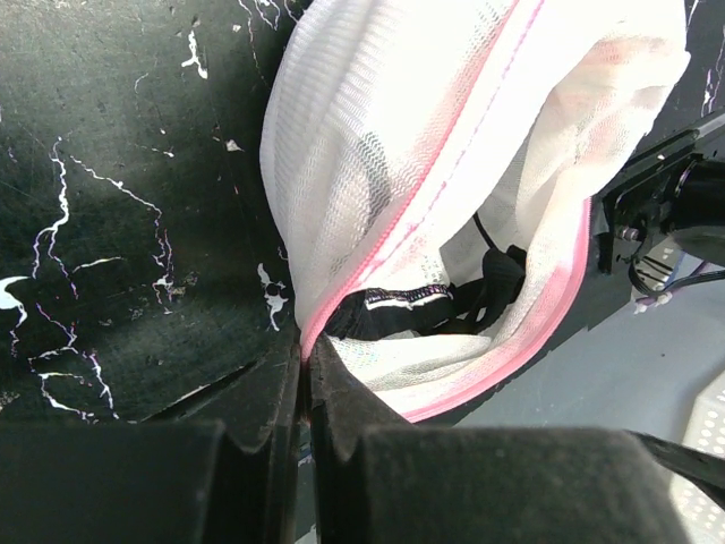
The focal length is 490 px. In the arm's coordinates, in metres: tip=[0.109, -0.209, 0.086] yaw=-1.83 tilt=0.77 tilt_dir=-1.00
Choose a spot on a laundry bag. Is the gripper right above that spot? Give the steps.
Laundry bag: pixel (462, 110)
Going straight down, the gripper lands at: (212, 271)
Gap right in the picture ≈ 0.019 m
Gap up in the picture ≈ 0.066 m
Picture right, in the arm's axes = (cos(yaw), sin(yaw)) = (cos(-1.83), sin(-1.83)) = (-0.256, -0.967)
Picture up, in the arm's axes = (-sin(yaw), cos(yaw)) = (0.967, -0.256)
Move = gap right · picture right + gap up · picture up = 0.019 · (-0.256, -0.967) + 0.066 · (0.967, -0.256) = (0.059, -0.035) m
New position = tip + move = (0.109, -0.209) + (0.059, -0.035) = (0.168, -0.244) m
Distance to move = √(0.059² + (-0.035)²) = 0.069 m
Lined up (within 0.02 m)? 0.069 ≥ 0.02, so no
